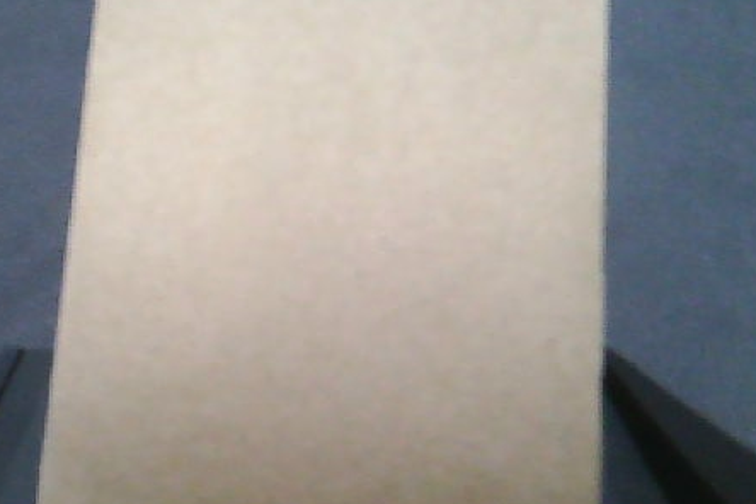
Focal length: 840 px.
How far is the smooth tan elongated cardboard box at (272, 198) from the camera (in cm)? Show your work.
True span: about 5.0 cm
Opposite edges: (73, 195), (603, 203)
Span in the image = sqrt((603 - 73)^2 + (203 - 195)^2) = 530 px
Distance from the camera = focal length * true span / span in the image = 840 * 5.0 / 530 = 7.9 cm
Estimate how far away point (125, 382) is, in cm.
7.8
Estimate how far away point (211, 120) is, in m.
0.08
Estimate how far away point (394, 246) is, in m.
0.08
